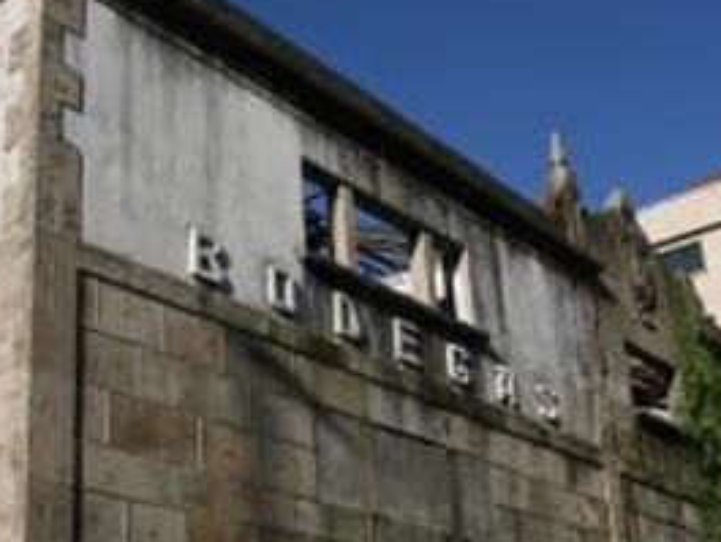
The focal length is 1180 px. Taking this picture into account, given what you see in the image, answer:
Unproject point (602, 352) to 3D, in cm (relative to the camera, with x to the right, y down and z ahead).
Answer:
(302, 106, 1522)

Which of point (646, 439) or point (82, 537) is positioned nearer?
point (82, 537)

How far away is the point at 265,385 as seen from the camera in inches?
376

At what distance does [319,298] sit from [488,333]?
2.79 m

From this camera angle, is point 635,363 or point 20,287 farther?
point 635,363

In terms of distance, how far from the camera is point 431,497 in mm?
10833

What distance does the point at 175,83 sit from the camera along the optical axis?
10.2 metres

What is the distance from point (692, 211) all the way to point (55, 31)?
39576 mm

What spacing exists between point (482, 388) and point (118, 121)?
4.99m

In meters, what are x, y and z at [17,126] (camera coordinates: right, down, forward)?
(-2.58, -1.08, 8.79)

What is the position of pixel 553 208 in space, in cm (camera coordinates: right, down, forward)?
(248, -78, 1587)

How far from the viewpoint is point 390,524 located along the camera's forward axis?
1021cm

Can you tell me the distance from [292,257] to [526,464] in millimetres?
3763

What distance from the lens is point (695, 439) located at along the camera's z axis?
16.4 meters

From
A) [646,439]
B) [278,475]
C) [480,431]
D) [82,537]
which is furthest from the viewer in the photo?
[646,439]

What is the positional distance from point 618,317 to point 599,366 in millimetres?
1227

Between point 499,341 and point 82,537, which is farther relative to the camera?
point 499,341

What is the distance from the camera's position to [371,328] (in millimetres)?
11069

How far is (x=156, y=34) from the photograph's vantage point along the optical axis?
33.5 feet

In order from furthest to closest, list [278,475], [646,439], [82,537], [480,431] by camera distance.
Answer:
[646,439], [480,431], [278,475], [82,537]

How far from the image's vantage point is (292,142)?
11282 mm

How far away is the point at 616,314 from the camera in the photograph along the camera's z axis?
15.9 m

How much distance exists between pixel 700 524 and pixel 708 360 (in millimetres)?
2599
